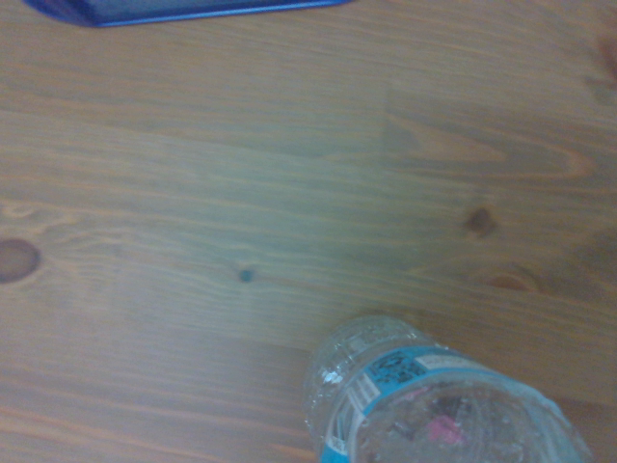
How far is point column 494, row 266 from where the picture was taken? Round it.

27 cm

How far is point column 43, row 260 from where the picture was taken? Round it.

27 cm

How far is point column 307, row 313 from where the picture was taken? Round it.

27 cm

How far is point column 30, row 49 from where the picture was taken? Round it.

27 cm

